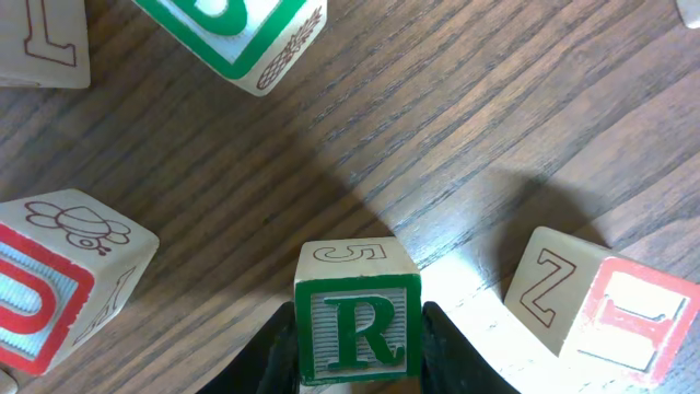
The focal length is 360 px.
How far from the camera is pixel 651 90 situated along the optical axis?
109mm

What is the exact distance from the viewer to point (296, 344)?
88 mm

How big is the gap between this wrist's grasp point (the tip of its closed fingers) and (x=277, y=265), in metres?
0.030

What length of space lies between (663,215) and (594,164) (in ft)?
0.102

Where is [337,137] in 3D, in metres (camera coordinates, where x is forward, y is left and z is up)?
(0.105, 0.004, 0.018)

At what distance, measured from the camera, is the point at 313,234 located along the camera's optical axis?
0.110m

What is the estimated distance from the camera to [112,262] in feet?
0.275

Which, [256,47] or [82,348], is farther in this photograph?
[82,348]

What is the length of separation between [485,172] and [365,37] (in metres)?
0.054

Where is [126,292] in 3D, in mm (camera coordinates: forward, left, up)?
(103, 66, -28)

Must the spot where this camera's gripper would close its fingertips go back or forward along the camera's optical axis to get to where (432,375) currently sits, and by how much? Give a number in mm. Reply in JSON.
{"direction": "back", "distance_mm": 33}

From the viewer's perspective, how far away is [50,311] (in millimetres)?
78

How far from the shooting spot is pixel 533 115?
4.24 inches

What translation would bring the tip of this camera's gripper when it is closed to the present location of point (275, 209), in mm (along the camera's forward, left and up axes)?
(12, 22, 30)

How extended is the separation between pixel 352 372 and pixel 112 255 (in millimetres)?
64

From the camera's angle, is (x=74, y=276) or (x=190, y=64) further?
(x=190, y=64)

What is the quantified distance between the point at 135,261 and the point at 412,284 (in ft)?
0.237

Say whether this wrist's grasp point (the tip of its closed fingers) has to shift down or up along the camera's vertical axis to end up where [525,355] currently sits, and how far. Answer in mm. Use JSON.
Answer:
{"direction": "down", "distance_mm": 21}

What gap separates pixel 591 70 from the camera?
10.6cm

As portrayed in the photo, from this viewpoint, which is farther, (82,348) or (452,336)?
(82,348)

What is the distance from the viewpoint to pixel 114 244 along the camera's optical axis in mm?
90

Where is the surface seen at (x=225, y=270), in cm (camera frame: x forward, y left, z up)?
(11.0, 3.9, -2.3)

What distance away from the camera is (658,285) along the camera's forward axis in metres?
0.087

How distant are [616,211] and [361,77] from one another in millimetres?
93

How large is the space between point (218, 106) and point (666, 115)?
13.7cm
